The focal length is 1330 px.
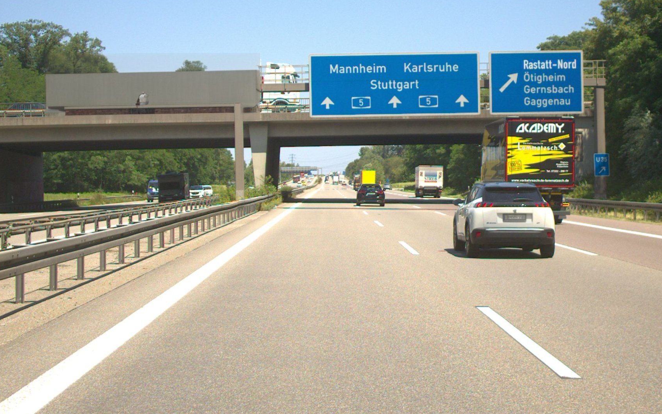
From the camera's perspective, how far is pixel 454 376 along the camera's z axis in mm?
10504

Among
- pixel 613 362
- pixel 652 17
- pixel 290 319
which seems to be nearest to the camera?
pixel 613 362

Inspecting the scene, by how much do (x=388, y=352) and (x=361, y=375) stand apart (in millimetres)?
1459

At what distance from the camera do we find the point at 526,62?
74426 mm

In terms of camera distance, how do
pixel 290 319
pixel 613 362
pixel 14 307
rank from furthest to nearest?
pixel 14 307 → pixel 290 319 → pixel 613 362

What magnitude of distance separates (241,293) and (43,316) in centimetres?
367

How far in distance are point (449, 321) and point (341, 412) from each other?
231 inches

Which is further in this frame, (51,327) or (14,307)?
(14,307)

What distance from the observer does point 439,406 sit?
9.18 m

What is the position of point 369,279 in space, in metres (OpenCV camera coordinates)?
(0.60, 1.12, 20.55)

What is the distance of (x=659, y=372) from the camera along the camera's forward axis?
10.7 meters

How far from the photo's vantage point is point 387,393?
9.62 m

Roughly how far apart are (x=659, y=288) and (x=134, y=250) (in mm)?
9888

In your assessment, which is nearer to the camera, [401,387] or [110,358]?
[401,387]

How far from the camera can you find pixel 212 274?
70.4ft

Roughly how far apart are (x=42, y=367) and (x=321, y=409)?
2933 millimetres

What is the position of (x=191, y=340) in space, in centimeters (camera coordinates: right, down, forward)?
(-133, 126, 1269)

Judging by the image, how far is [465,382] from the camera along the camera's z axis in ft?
33.6

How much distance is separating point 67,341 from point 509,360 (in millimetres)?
4149

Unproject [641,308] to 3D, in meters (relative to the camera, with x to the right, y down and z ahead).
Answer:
(3.86, 1.25, 16.52)

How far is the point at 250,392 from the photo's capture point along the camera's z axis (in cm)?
968

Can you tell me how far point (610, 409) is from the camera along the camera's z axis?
8986mm

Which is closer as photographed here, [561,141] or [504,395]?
[504,395]
